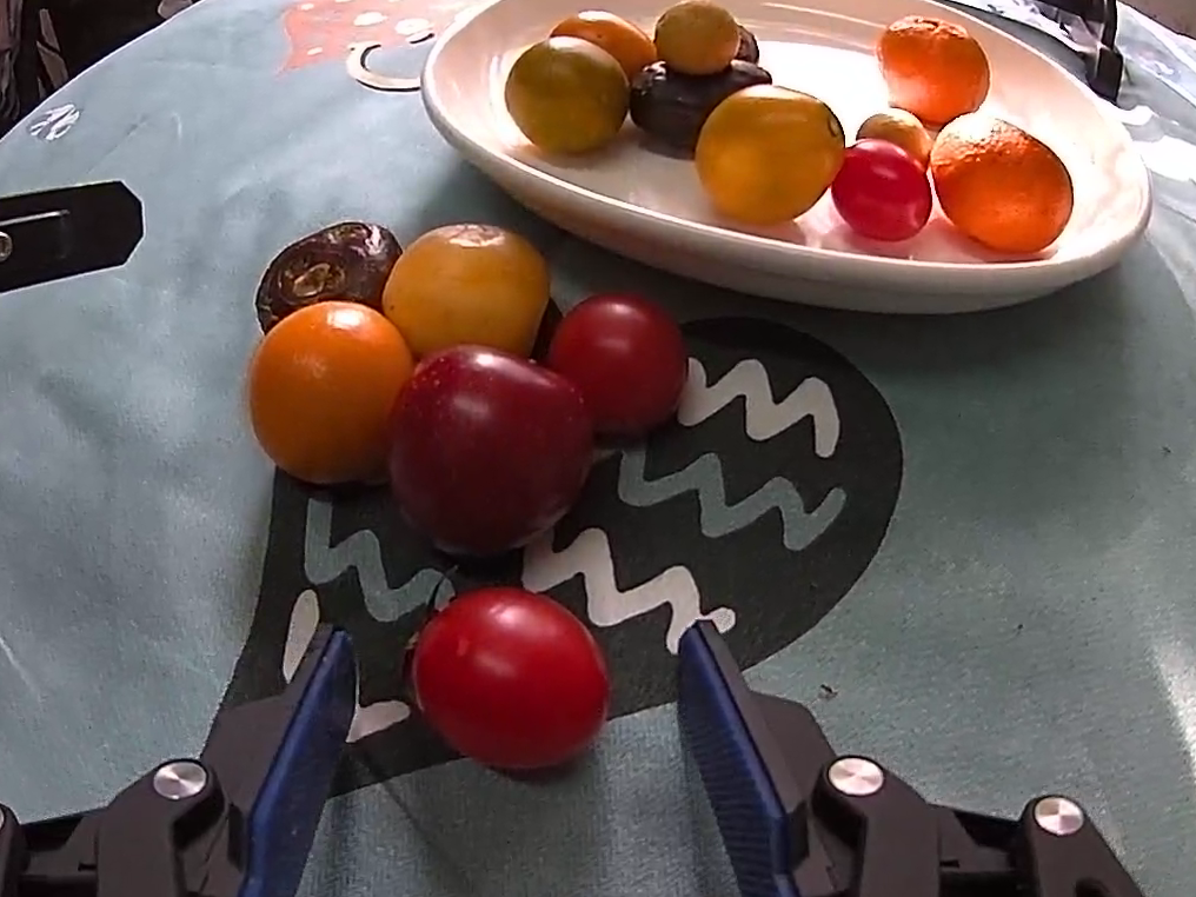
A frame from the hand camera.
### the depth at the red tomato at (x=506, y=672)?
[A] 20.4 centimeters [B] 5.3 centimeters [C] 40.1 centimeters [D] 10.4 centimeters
D

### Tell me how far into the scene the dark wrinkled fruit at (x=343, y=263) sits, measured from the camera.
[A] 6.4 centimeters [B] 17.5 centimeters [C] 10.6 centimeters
B

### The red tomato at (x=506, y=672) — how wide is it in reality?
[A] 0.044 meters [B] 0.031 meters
B

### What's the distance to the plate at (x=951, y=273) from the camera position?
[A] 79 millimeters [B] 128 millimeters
B

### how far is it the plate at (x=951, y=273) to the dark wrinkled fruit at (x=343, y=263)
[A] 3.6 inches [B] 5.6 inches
B

